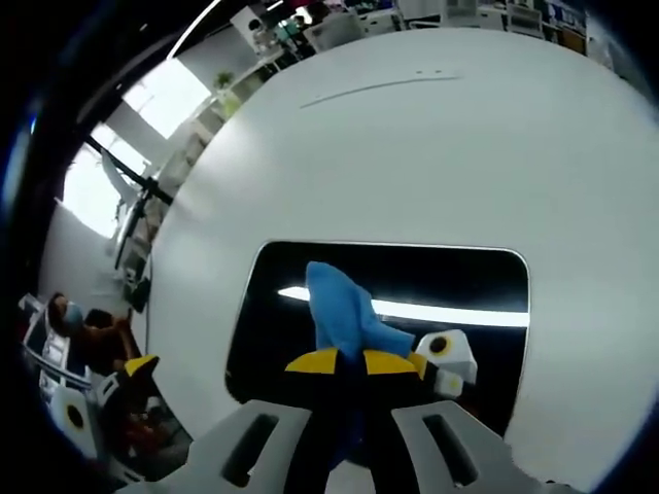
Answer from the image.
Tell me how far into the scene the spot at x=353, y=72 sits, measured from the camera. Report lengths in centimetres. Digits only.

35.2

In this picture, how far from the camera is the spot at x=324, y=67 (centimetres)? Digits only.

46.5

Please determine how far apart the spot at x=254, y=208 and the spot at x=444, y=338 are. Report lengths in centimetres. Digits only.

25.0

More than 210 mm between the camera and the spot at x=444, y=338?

no

